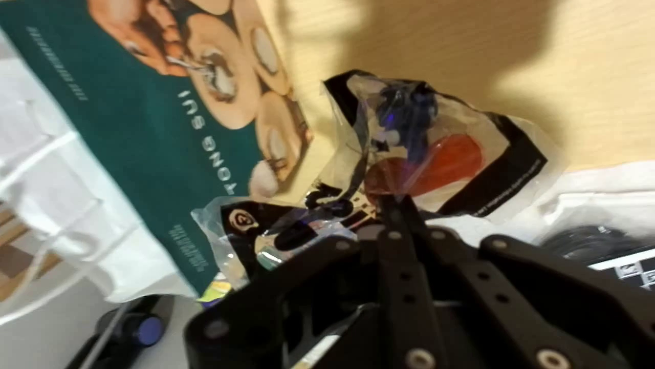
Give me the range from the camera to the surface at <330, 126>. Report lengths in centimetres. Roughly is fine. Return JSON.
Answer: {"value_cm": 47}
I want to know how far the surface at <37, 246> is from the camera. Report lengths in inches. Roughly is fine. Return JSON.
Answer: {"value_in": 44}
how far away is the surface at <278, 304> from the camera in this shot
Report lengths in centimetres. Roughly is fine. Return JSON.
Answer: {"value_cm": 9}
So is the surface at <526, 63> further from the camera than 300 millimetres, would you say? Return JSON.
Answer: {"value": true}
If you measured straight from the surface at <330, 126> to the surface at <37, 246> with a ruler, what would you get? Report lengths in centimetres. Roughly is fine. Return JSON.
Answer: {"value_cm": 111}
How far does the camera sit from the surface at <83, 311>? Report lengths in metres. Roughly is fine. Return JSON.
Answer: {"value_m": 1.21}
